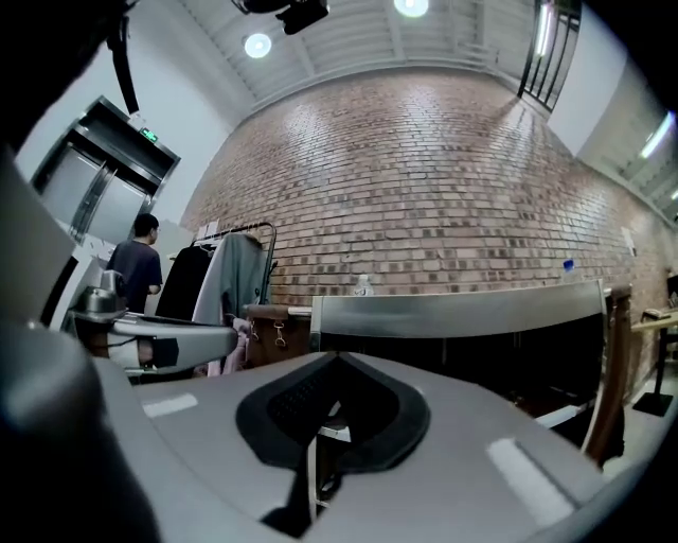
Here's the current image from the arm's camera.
Q: Is the distance from the camera to the spot at pixel (x=446, y=354) smaller than the distance from the camera to the spot at pixel (x=252, y=162)?
A: yep
Q: How far back from the lens is the spot at pixel (x=428, y=319)? [inches]
A: 10.1 inches
Q: the depth at the spot at pixel (x=483, y=298)? [inches]
A: 9.0 inches
Q: does the spot at pixel (x=471, y=267) exceed 20 inches in distance from the camera
A: yep
Q: Compare the depth of the spot at pixel (x=379, y=326) and the spot at pixel (x=227, y=199); which is closer to the camera?
A: the spot at pixel (x=379, y=326)
Q: Q: distance between the spot at pixel (x=379, y=326) and the spot at pixel (x=446, y=354)? [inches]
A: 19.0 inches
